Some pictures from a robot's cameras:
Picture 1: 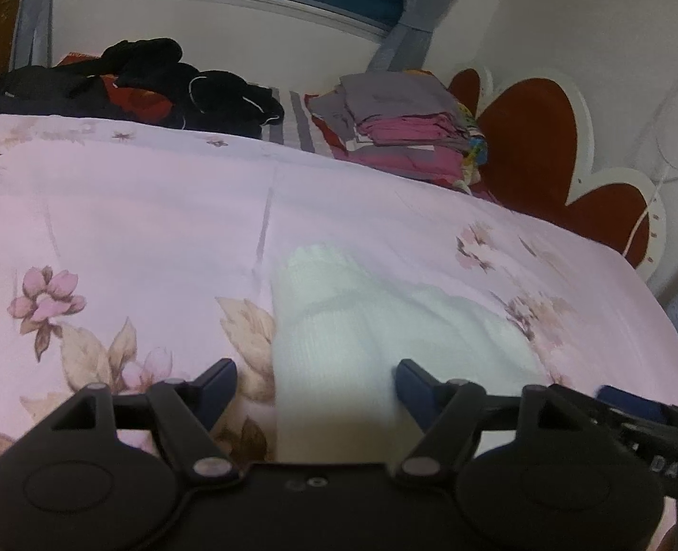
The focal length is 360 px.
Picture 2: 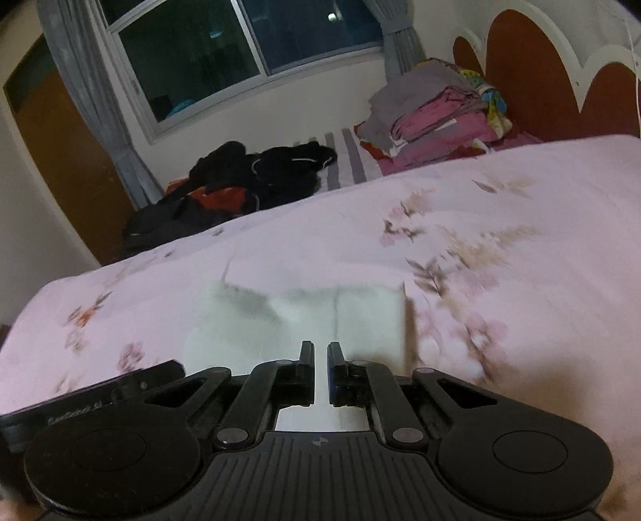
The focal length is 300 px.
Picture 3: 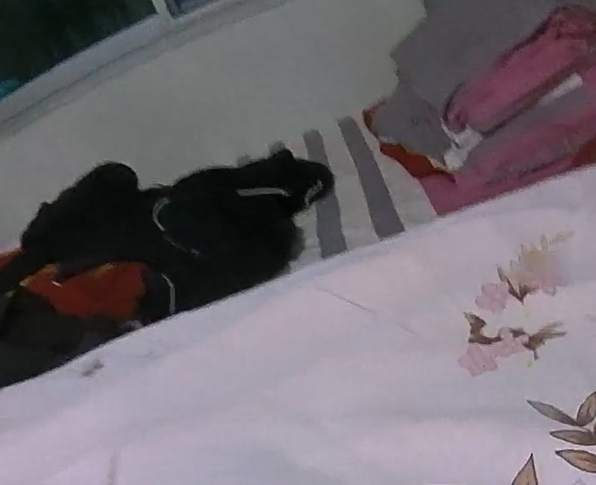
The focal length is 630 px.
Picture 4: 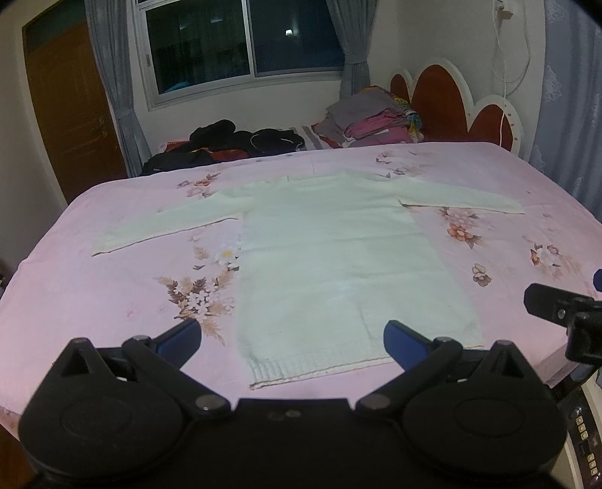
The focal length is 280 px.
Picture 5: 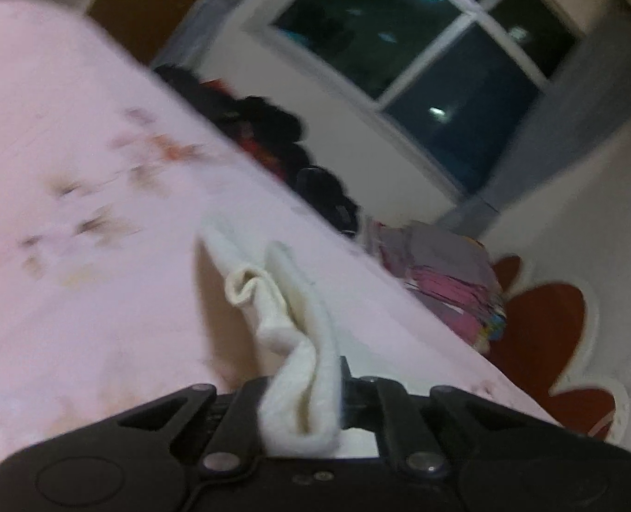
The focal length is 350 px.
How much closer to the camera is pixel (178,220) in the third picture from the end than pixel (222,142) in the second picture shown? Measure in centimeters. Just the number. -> 51.6
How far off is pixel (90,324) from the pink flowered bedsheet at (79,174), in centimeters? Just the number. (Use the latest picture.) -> 14.6
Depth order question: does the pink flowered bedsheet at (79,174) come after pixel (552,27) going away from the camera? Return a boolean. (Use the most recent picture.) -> False
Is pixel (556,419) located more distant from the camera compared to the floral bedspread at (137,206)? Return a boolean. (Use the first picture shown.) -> False
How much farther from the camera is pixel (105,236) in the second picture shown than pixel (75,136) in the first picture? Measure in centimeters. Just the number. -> 179.9
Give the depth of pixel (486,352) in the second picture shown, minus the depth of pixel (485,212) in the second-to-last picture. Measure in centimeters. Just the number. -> -37.5
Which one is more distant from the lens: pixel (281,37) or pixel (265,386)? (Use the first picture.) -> pixel (281,37)
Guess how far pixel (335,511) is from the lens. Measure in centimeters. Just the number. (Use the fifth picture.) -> 4.5
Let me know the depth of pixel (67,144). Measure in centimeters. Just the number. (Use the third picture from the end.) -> 183.1
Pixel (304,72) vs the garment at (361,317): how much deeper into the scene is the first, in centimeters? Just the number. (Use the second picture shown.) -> 125.9
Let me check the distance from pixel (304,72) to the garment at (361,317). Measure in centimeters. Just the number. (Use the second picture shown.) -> 177.6
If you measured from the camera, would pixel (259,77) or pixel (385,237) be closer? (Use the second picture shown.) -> pixel (385,237)
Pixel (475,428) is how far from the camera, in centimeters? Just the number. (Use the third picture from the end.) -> 27.0
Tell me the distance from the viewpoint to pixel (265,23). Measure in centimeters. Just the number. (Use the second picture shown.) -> 127.2
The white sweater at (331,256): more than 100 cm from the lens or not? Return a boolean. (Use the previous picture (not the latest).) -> False
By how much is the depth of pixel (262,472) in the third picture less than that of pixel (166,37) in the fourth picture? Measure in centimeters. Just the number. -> 125.2
